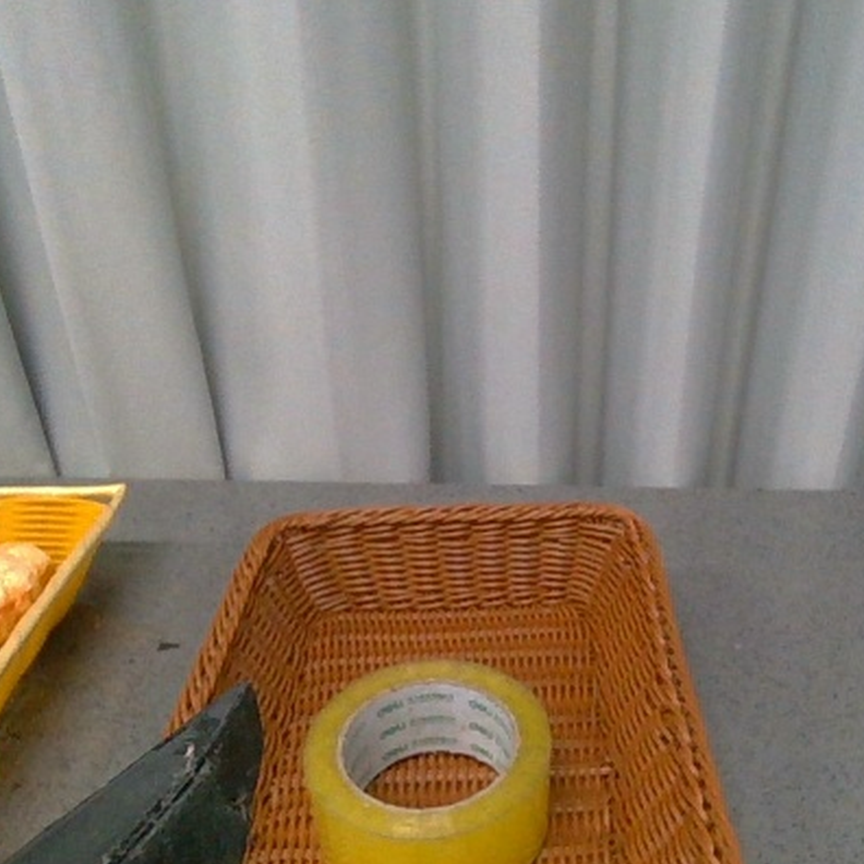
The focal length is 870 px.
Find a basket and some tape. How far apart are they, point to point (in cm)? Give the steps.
Basket: pixel (644, 697), depth: about 43.0 cm
Tape: pixel (428, 817), depth: about 34.5 cm
Gap across the image: about 10.1 cm
Depth gap = 43.0 - 34.5 = 8.5 cm
Total distance = sqrt(gap across the image^2 + depth gap^2) = sqrt(10.1^2 + 8.5^2) = 13.2 cm
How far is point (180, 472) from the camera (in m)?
0.707
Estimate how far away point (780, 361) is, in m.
0.675
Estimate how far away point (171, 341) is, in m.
0.645
